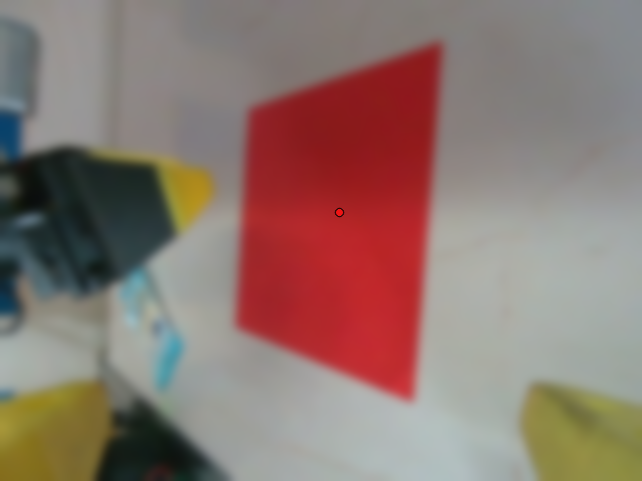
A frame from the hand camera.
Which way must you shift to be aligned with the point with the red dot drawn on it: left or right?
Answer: right
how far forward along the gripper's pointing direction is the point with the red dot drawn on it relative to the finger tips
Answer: 7.5 in
